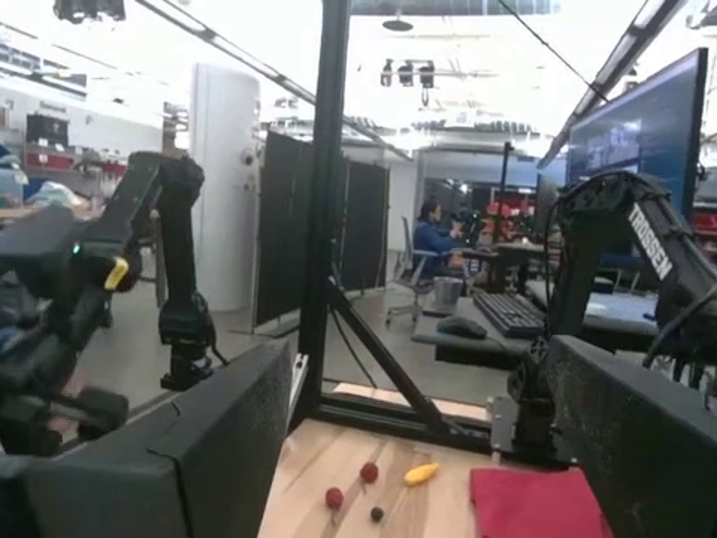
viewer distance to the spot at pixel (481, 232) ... 4.80 metres
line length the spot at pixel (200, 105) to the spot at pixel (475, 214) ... 2.74 metres
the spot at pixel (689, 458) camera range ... 0.07 metres
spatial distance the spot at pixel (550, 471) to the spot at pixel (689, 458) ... 0.70 metres
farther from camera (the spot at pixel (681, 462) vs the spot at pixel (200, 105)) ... The spot at pixel (200, 105)
